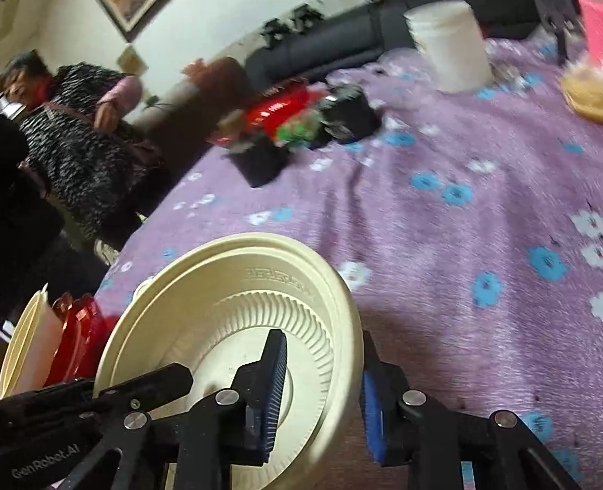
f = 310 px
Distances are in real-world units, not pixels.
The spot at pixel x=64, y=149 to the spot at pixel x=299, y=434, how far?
About 1.08 meters
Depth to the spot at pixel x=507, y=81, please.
About 0.27 meters
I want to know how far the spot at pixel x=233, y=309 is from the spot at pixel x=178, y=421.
About 0.10 meters
